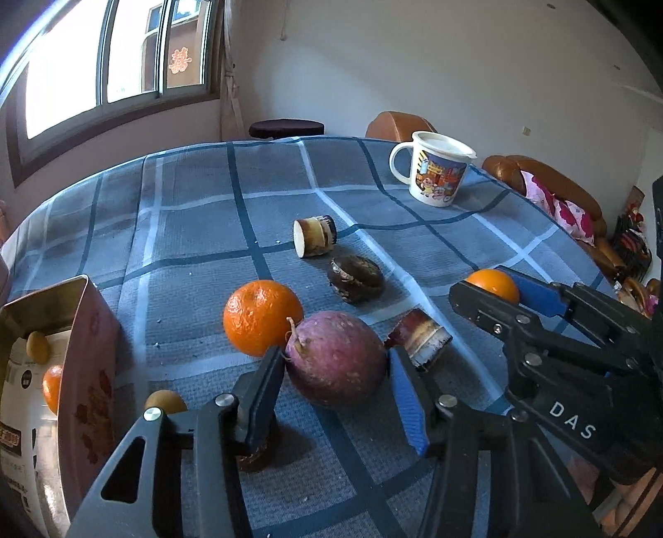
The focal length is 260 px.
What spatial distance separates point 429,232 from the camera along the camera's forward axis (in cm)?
28.6

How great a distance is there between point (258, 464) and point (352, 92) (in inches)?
99.69

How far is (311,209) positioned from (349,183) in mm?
98

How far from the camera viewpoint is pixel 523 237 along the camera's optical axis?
27.9cm

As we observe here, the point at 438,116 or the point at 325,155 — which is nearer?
the point at 325,155

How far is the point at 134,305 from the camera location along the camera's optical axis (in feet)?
0.504

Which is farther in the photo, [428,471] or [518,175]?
[518,175]

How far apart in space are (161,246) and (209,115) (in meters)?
2.136

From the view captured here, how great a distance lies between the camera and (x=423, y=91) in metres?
1.721

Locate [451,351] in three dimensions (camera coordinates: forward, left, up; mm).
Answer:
(160, -82, -46)

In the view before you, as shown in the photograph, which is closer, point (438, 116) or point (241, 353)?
point (241, 353)

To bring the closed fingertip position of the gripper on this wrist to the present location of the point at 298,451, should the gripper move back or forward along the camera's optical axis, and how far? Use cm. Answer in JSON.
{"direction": "back", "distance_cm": 2.2}

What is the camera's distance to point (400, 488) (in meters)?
0.096

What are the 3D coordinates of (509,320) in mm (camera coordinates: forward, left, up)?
(93, -78, -16)

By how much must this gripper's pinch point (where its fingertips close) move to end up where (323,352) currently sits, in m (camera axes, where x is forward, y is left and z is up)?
(-0.026, 0.004, 0.007)

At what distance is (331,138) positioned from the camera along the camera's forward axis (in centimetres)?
35.2

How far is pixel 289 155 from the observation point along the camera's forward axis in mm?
324

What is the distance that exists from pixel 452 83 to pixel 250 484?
271.4 centimetres

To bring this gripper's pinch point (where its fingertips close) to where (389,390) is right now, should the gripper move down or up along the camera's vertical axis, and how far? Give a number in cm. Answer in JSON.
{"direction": "down", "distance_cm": 2.8}

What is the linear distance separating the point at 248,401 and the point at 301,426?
0.191ft

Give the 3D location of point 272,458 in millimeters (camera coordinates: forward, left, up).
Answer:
(104, 31, -87)

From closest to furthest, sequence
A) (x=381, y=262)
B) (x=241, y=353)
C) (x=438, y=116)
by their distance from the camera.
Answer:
(x=241, y=353)
(x=381, y=262)
(x=438, y=116)

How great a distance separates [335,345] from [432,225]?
25.3cm

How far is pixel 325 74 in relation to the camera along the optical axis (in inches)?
67.39

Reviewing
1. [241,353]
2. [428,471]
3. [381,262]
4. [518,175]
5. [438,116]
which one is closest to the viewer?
[428,471]

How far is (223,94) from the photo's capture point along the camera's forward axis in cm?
160.1

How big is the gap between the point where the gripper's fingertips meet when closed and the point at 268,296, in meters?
0.047
